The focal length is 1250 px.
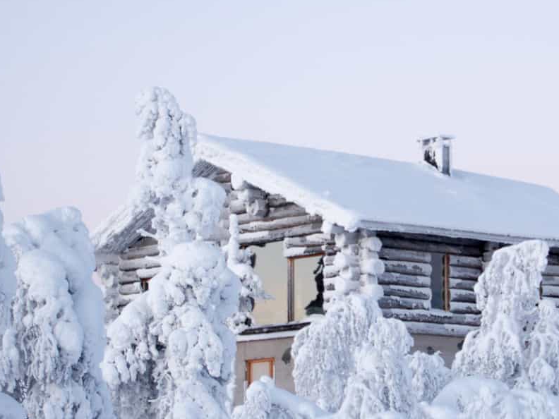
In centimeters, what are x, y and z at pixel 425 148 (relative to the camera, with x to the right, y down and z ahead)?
(361, -151, 3076)

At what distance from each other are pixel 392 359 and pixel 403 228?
737cm

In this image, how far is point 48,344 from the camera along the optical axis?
33.0 ft

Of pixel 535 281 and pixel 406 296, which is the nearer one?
pixel 535 281

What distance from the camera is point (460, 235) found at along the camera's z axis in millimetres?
24979

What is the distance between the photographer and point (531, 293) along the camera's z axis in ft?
61.7

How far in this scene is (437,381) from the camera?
19.5 metres

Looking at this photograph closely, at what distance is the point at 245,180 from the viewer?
87.0ft

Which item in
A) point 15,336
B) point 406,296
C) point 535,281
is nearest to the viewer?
point 15,336

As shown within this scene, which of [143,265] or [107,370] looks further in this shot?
[143,265]

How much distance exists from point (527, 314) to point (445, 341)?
275 inches

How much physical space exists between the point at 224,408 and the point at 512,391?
3.66 m

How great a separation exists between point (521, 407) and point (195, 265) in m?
4.29

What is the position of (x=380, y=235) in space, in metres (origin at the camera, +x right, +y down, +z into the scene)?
(2.03, 0.54, 25.16)

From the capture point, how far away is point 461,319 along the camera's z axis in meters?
26.1

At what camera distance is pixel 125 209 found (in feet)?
91.2

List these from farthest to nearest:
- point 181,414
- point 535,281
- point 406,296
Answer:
point 406,296 > point 535,281 > point 181,414

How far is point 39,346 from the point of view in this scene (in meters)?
10.0

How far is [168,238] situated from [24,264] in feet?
14.7

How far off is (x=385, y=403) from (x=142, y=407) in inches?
148

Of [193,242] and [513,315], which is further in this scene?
[513,315]

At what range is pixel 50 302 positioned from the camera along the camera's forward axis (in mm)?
10096

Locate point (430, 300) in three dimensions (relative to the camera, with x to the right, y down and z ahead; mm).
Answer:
(3099, 1884, 25567)
